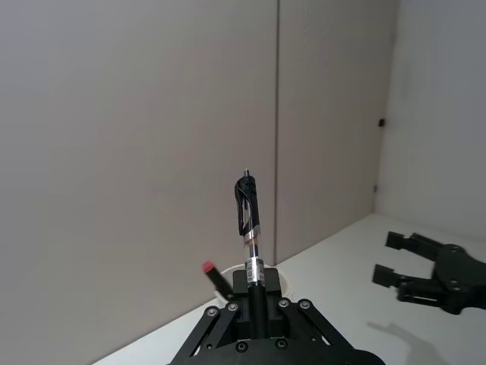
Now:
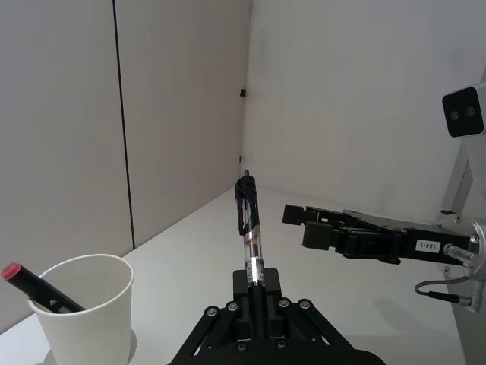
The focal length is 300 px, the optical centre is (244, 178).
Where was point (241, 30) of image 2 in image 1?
[382, 63]
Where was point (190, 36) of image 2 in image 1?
[334, 75]
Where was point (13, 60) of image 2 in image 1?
[209, 110]
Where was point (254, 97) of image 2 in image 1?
[392, 126]
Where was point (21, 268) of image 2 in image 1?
[213, 266]
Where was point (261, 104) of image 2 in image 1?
[400, 134]
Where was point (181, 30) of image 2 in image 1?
[326, 71]
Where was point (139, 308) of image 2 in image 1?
hidden
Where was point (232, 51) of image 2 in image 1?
[372, 83]
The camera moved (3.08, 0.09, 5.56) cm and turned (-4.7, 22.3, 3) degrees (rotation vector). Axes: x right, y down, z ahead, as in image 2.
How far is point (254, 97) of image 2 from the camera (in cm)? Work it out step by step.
In image 1: (392, 126)
Lens distortion: small
Without the rotation = (392, 126) rotated by (4.7, -22.3, -3) degrees = (263, 102)
Shift in x = 263 - 254 = 9 px, too small to triangulate
Depth ≈ 78.0 cm
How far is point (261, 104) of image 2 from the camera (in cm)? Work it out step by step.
In image 1: (400, 134)
Lens distortion: small
Without the rotation = (400, 134) rotated by (4.7, -22.3, -3) degrees = (270, 110)
Shift in x = 270 - 261 = 9 px, too small to triangulate
Depth ≈ 77.9 cm
